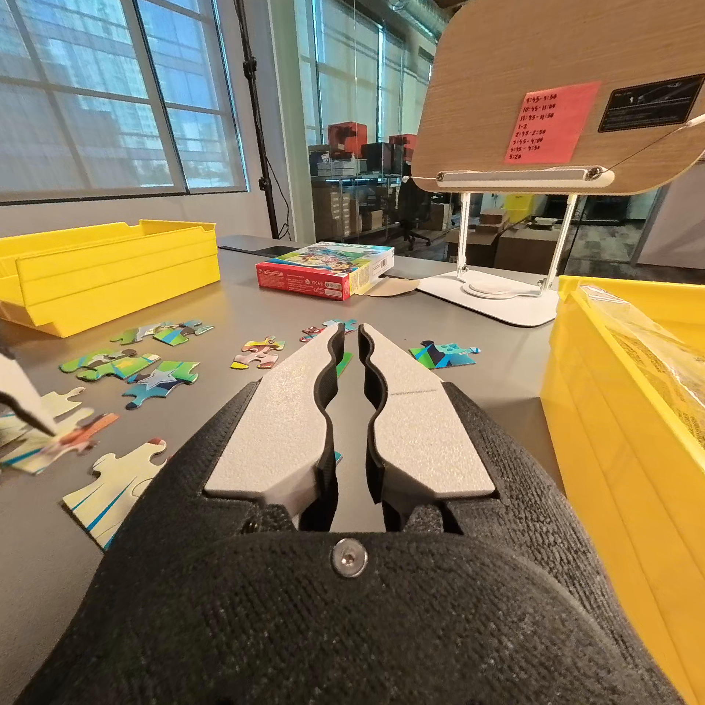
(1) Which sits further from the lens, the point at 533,377 or the point at 586,200? Answer in JSON.
Solution: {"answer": "point at 586,200"}
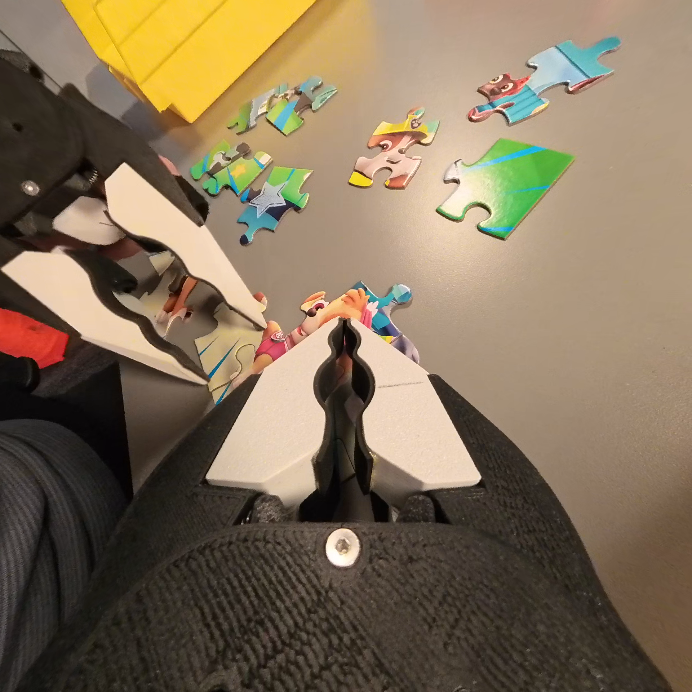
(2) Which sits further from the lens, the point at 194,325 or the point at 44,448? Answer in JSON.
Solution: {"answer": "point at 44,448"}
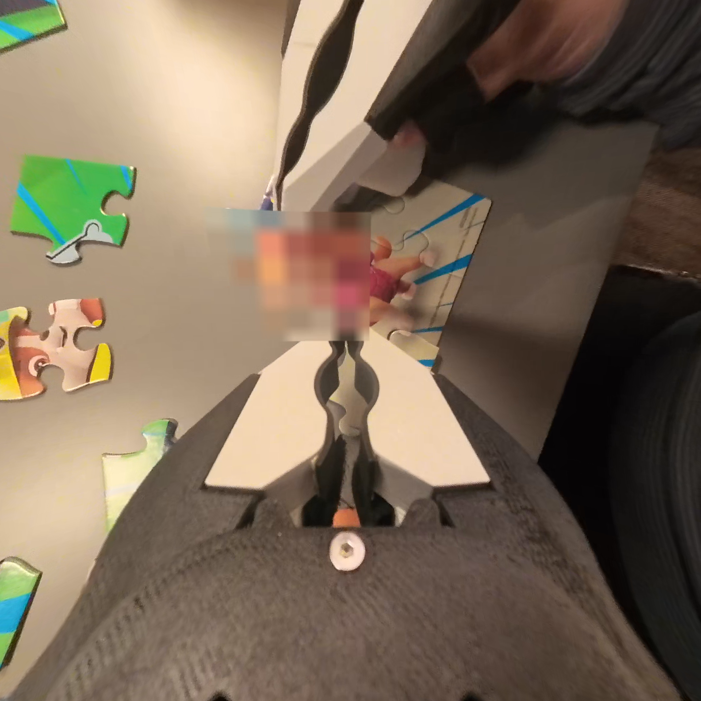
(3) Which sits further from the lens, the point at 457,469 or the point at 47,550? Answer in JSON.
Solution: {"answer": "point at 47,550"}
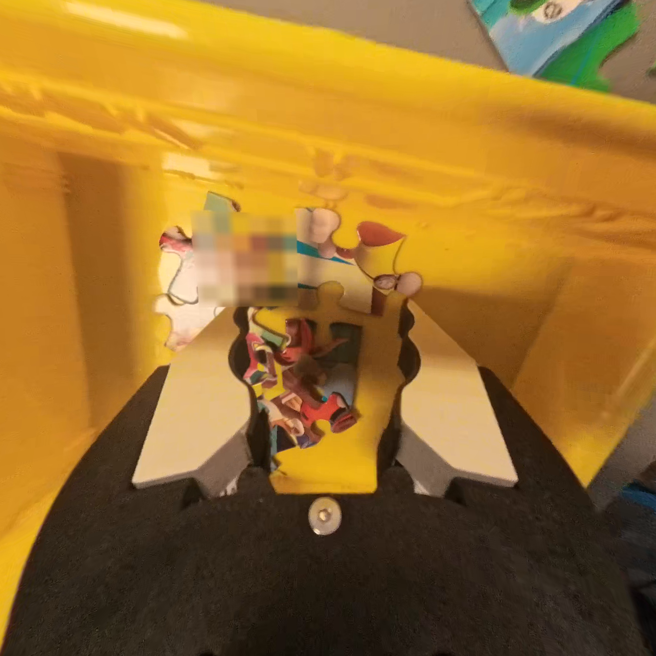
(4) Which sits further from the lens, the point at 128,501 or the point at 461,28? Answer in JSON.
Solution: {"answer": "point at 461,28"}
